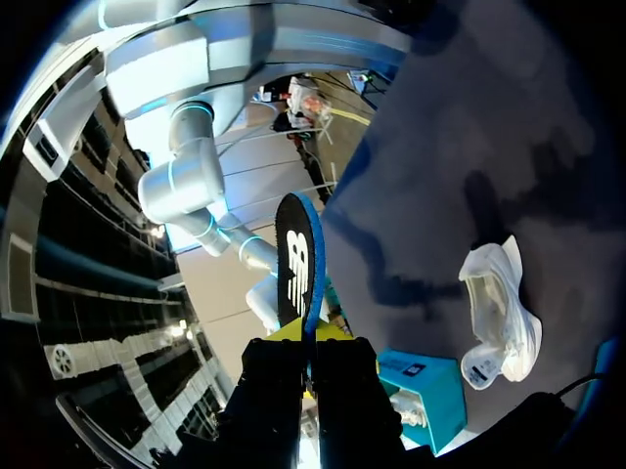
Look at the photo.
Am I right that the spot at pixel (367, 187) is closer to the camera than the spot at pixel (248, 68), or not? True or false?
False
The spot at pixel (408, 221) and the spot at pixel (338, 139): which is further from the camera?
spot at pixel (338, 139)
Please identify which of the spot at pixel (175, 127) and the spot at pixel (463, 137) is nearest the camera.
spot at pixel (463, 137)
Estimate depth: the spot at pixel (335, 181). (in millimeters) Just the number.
2237
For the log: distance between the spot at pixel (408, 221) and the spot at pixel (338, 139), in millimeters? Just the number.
1740
